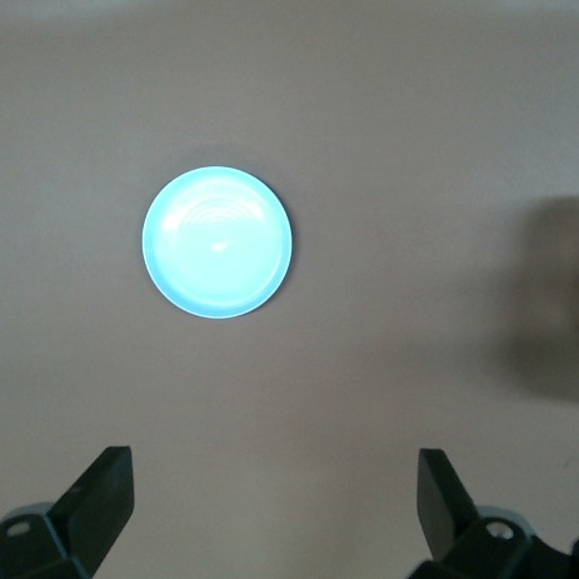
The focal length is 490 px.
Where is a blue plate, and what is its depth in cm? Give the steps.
Pixel: (216, 228)
Edges: (216, 166), (216, 318)
Apparent size = 318 - 166 = 152 px
True size ≈ 18.7 cm
Distance = focal length × true size / apparent size = 490 × 18.7 / 152 = 60.3 cm
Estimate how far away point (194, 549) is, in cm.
66.1
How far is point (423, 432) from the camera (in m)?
0.631
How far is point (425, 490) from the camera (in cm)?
14.3
